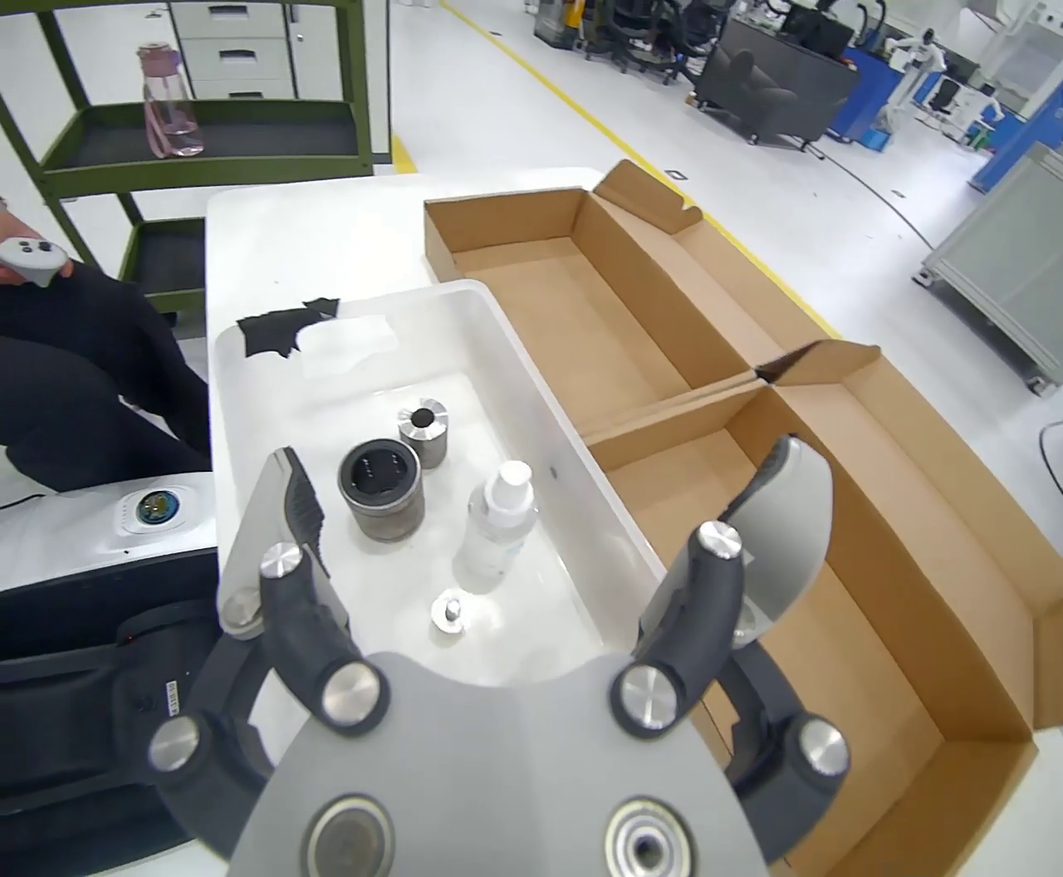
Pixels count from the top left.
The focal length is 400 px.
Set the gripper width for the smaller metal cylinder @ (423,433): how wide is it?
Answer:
Just about 3cm.
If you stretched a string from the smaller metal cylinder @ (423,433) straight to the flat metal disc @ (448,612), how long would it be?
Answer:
roughly 12cm
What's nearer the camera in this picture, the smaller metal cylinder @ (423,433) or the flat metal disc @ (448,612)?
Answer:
Pretty sure it's the flat metal disc.
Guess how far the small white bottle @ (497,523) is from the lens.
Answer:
About 21cm.
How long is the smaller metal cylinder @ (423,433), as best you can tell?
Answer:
About 5cm, I think.
